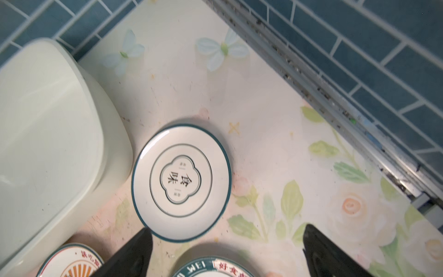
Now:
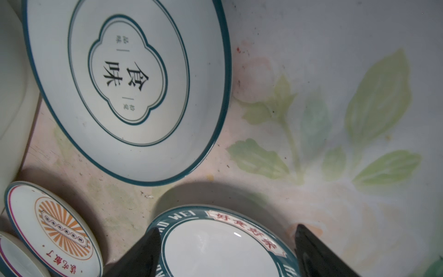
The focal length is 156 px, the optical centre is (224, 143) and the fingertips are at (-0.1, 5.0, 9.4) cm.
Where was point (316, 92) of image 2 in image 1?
[267, 193]
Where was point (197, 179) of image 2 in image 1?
[208, 240]
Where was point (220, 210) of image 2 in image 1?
[222, 259]
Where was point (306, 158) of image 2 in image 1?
[267, 226]
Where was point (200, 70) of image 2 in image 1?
[217, 180]
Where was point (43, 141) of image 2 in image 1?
[105, 213]
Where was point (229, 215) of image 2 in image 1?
[227, 262]
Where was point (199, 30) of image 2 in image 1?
[218, 164]
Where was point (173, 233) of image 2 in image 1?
out of view
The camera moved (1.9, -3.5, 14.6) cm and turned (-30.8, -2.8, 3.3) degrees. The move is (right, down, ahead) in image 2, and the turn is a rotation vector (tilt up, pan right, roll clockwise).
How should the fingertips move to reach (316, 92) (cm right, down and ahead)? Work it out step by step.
Match in image 1: (267, 193)
Lens distortion: small
Corrected for the turn = (267, 193) rotated by (30.8, 2.8, -3.3) degrees = (275, 104)
Disparity in x = 275 - 316 = -41 px
Pixels from centre = 275 - 224 = 51 px
Depth = (focal length * move right - pixels from centre * move ahead) / disparity = (156 * 1.9 - 51 * 14.6) / (-41) = (296.4 - 744.6) / (-41) = -448.2 / (-41) = 10.9 cm
Right of the camera ~ 6.3 cm
Down from the camera ~ -3.4 cm
From the fingertips = (right, down, depth) - fingertips = (6.3, -3.4, 10.9) - (-0.1, 5.0, 9.4) = (6.4, -8.4, 1.5) cm
Would closing now pinch that exact spot? no
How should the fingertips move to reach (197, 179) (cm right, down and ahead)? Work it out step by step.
Match in image 1: (208, 240)
Lens distortion: small, but non-square pixels can throw off triangulation
Estimated depth ~ 15.5 cm
Right of the camera ~ -2.7 cm
Down from the camera ~ 3.3 cm
From the fingertips = (right, down, depth) - fingertips = (-2.7, 3.3, 15.5) - (-0.1, 5.0, 9.4) = (-2.6, -1.7, 6.1) cm
Would closing now pinch that exact spot? no
